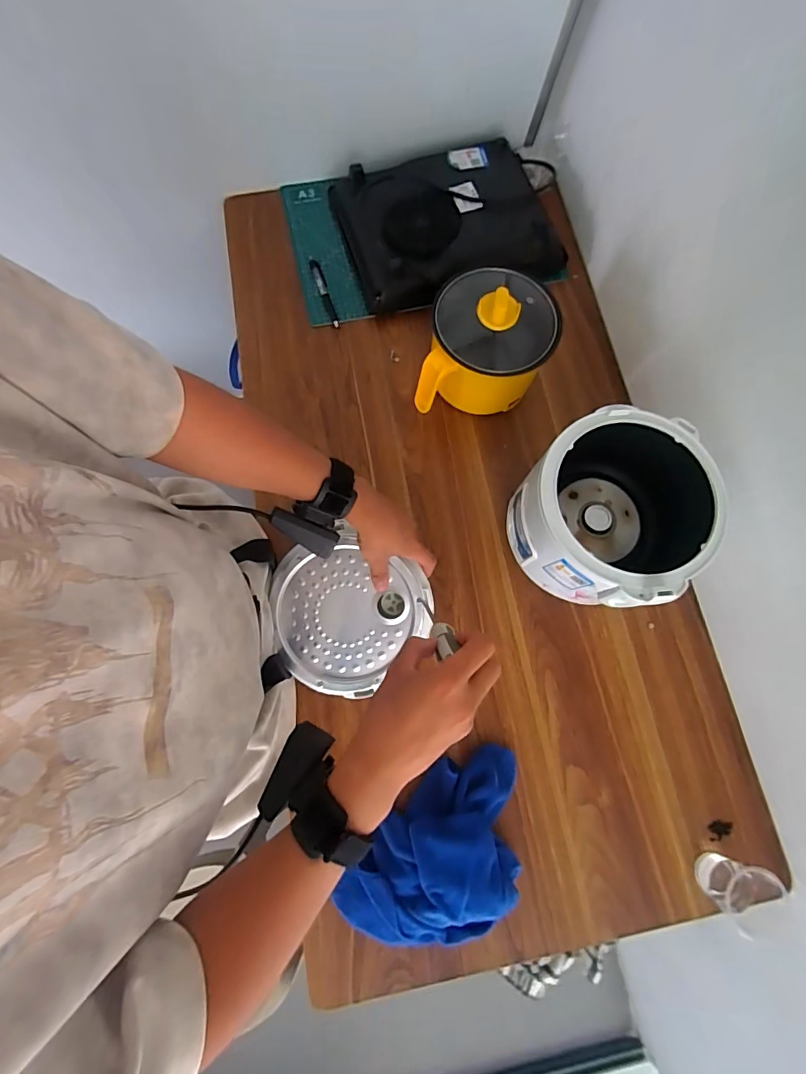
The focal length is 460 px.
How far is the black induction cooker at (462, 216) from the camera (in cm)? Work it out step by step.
Opposite edges: (344, 244), (541, 202)
True span across the view ≈ 33.7 cm
Span in the image = √((541 - 344)² + (244 - 202)²) = 201 px
Distance from the camera = focal length · true span / span in the image = 460 · 33.7 / 201 = 77.1 cm
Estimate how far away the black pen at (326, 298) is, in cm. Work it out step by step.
Opposite edges: (312, 258), (336, 329)
True span across the view ≈ 12.3 cm
Span in the image = √((336 - 312)² + (329 - 258)²) = 75 px
Distance from the camera = focal length · true span / span in the image = 460 · 12.3 / 75 = 75.4 cm
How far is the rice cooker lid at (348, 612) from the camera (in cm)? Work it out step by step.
Opposite edges: (344, 522), (344, 698)
True span across the view ≈ 21.5 cm
Span in the image = 698 - 522 = 176 px
Distance from the camera = focal length · true span / span in the image = 460 · 21.5 / 176 = 56.2 cm
